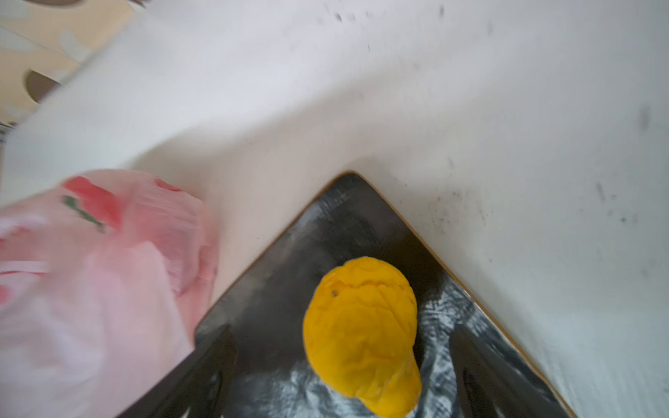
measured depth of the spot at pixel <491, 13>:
162mm.
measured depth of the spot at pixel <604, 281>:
123mm.
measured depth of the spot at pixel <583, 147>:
132mm.
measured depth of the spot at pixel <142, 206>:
203mm.
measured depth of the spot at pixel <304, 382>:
176mm.
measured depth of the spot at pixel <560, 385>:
125mm.
